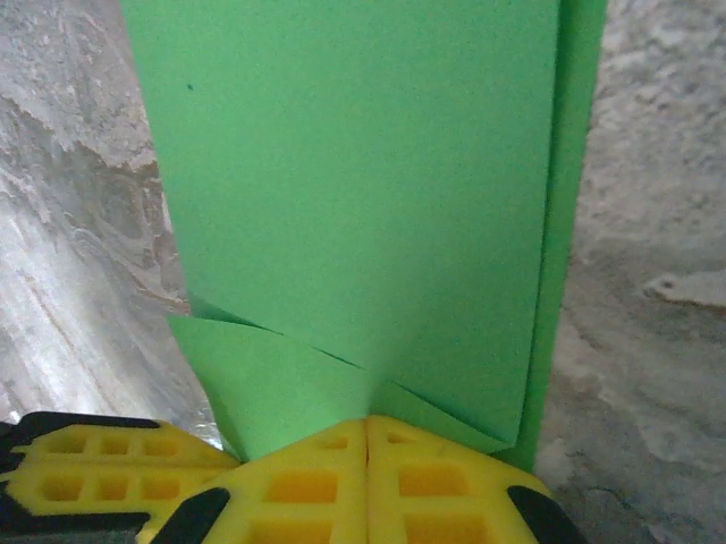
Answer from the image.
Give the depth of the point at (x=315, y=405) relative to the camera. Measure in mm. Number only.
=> 105
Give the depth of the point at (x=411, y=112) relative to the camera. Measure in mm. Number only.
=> 64
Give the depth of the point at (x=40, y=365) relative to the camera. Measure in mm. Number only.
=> 345
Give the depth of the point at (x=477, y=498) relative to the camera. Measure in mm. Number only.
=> 61
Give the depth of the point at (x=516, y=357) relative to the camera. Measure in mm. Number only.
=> 65
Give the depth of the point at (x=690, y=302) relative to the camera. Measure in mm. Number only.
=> 49
